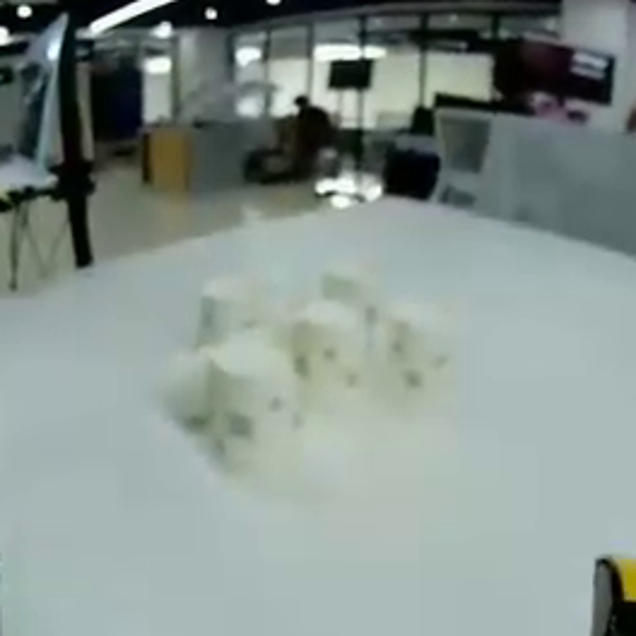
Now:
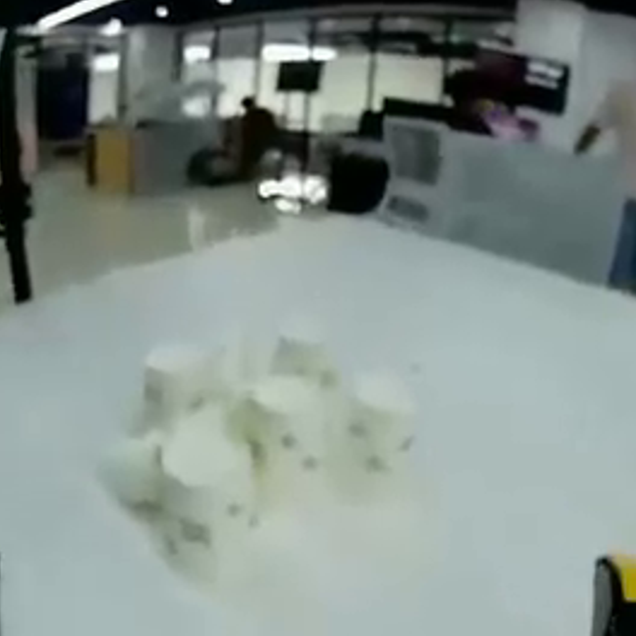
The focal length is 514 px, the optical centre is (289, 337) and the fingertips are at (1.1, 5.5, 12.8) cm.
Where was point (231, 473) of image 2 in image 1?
[276, 371]
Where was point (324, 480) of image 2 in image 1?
[366, 394]
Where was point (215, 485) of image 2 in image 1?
[260, 378]
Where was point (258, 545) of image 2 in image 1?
[302, 446]
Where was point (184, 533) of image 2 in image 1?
[230, 429]
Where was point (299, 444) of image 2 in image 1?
[343, 359]
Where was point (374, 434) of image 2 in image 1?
[412, 350]
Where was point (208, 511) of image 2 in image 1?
[253, 404]
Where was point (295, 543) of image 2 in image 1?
[337, 450]
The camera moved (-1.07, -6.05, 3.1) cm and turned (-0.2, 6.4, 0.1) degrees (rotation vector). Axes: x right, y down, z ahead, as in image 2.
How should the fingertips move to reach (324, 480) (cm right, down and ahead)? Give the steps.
Same point in image 1: (366, 394)
Lens distortion: small
Corrected for the turn = (366, 394) rotated by (0.2, -6.4, -0.1) degrees = (308, 392)
Shift in y = 392 - 480 = -88 px
Pixels from centre = 392 - 337 = 55 px
Depth = (focal length * move down - pixels from centre * move ahead) / shift = (514 * (-6.05) - 55 * 3.1) / (-88) = (-3109.7 - 170.5) / (-88) = -3280.2 / (-88) = 37.3 cm
Right of the camera ≈ 2.6 cm
Down from the camera ≈ 10.7 cm
From the fingertips = (right, down, depth) - fingertips = (2.6, 10.7, 37.3) - (1.1, 5.5, 12.8) = (1.5, 5.2, 24.5) cm
Would the fingertips close on that exact spot? no
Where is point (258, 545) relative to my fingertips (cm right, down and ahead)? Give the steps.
Same point in image 1: (302, 446)
Lens distortion: too large to triangulate
Estimated depth ≈ 33.5 cm
Right of the camera ≈ -2.1 cm
Down from the camera ≈ 14.5 cm
From the fingertips = (right, down, depth) - fingertips = (-2.1, 14.5, 33.5) - (1.1, 5.5, 12.8) = (-3.2, 9.0, 20.7) cm
Would the fingertips close on that exact spot? no
